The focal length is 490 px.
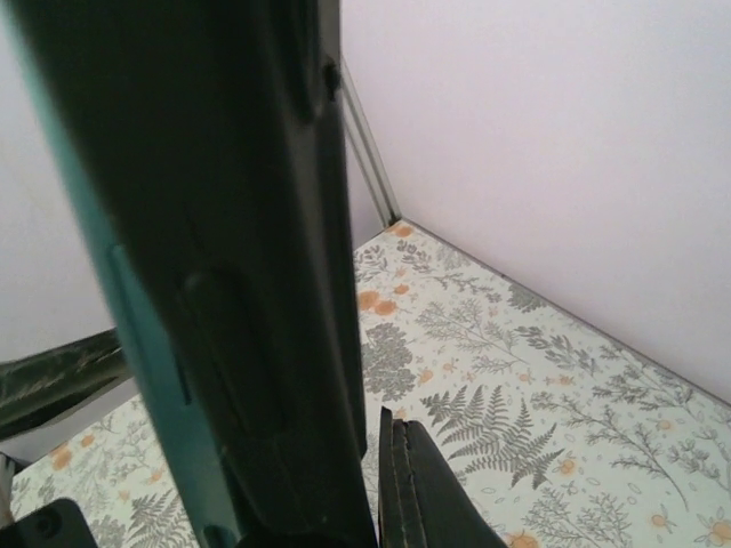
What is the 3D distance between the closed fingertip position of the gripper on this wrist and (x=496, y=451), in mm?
428

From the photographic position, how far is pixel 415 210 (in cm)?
81.8

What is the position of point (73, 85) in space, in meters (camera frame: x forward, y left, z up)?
(0.034, 0.020, 0.013)

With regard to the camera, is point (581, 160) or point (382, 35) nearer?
point (581, 160)

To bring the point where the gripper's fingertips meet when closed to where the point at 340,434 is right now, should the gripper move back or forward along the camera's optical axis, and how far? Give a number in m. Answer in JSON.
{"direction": "back", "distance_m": 0.043}

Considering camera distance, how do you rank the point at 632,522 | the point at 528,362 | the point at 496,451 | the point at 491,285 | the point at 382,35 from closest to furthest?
the point at 632,522
the point at 496,451
the point at 528,362
the point at 382,35
the point at 491,285

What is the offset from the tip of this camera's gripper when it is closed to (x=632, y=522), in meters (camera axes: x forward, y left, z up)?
(0.301, -0.216, -0.167)

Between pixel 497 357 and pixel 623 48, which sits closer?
pixel 623 48

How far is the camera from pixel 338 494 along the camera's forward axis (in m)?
0.055

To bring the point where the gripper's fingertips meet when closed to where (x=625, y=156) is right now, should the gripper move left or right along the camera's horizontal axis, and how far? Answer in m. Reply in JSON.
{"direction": "right", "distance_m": 0.202}

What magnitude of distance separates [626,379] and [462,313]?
207 mm

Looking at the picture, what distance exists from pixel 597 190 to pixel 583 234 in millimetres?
65

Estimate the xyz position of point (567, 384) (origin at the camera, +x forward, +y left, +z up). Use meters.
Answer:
(0.509, -0.209, -0.114)

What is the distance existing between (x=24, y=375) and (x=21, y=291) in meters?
0.692

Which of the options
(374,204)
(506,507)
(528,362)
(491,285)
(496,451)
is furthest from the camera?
(374,204)

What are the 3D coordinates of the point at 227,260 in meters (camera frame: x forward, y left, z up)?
(0.042, 0.012, 0.001)

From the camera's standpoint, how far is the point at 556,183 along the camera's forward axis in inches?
18.60

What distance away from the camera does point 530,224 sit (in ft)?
1.815

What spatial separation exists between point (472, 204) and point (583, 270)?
0.575 ft

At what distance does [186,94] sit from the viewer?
0.036 m

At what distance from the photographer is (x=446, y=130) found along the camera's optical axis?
0.586m

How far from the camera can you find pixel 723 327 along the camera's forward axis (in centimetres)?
40.2

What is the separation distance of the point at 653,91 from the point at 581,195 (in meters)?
0.130

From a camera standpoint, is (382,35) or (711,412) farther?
(382,35)

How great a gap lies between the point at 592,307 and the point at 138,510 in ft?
1.886

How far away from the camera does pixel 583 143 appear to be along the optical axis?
414mm

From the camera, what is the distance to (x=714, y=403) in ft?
1.454
